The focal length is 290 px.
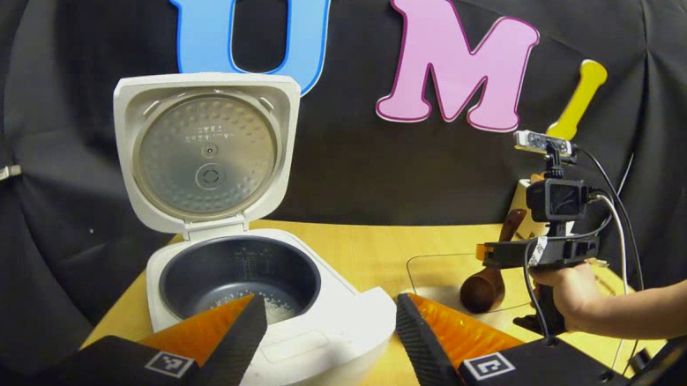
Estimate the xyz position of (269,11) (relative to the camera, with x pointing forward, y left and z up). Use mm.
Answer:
(387, 128, 358)

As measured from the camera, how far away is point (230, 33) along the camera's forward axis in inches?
15.74

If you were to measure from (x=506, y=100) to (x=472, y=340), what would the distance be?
59.7 cm

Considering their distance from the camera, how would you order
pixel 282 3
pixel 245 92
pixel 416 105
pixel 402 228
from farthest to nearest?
pixel 402 228 > pixel 416 105 > pixel 282 3 > pixel 245 92

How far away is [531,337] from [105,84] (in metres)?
1.039

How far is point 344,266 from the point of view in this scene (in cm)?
57.3

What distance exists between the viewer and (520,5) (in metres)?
0.377

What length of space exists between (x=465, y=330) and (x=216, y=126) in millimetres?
346

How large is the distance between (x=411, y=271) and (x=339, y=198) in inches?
9.81

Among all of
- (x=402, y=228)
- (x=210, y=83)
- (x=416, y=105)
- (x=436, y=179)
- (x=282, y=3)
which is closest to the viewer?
(x=210, y=83)

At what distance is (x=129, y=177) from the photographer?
0.273m

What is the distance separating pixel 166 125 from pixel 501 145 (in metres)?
0.667

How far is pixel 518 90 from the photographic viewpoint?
49.9 centimetres

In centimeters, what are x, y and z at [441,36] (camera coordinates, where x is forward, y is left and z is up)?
(42.9, -18.7, 32.7)

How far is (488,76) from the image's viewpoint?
1.574 feet

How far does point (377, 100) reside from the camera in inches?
20.04

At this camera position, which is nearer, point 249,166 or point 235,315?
point 235,315

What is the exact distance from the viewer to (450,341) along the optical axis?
0.310 ft

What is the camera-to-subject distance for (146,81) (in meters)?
0.228

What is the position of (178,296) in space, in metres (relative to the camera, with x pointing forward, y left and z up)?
(0.296, 0.208, -0.155)

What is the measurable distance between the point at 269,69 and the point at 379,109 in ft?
0.742

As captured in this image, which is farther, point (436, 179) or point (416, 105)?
point (436, 179)

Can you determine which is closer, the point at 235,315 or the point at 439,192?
the point at 235,315
